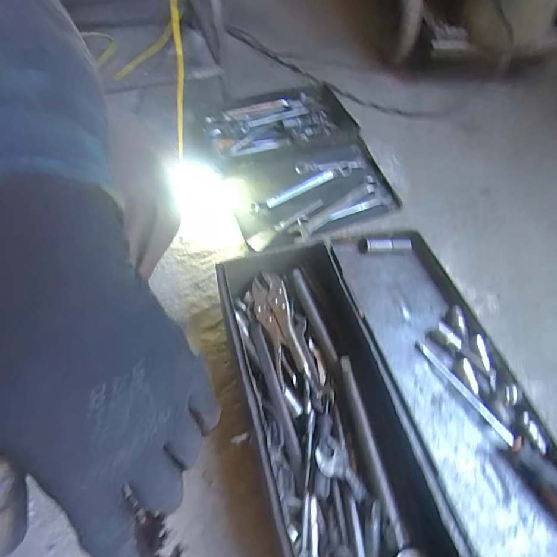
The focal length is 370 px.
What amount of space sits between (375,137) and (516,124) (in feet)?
1.083

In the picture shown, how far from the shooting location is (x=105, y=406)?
0.492 ft

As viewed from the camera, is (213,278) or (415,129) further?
(415,129)

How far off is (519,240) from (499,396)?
1.361ft

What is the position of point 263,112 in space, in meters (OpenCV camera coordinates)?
(-0.033, -0.376, 0.833)

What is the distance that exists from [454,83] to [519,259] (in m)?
0.494

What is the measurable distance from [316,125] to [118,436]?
0.827 meters

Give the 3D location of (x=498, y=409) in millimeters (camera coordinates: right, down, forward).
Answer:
(254, 151, 424)

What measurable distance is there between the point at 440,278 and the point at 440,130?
51.0 cm

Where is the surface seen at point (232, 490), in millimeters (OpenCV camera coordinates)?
(-61, 278, 482)

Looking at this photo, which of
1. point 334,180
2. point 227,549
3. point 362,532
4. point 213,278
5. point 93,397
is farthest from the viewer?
point 334,180

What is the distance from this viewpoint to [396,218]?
739 mm

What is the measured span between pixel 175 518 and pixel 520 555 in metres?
0.382

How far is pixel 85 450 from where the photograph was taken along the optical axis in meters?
0.148

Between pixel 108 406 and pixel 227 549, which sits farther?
pixel 227 549

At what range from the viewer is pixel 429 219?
0.734 m

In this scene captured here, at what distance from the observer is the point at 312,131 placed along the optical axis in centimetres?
85.9

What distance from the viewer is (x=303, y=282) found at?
538 mm

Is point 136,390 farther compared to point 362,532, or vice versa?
point 362,532

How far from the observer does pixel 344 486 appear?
41.0 centimetres

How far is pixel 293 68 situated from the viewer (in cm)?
103.3

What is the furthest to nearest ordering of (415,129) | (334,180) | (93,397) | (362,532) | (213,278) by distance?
(415,129)
(334,180)
(213,278)
(362,532)
(93,397)

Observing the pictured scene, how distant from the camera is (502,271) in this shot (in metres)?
0.673
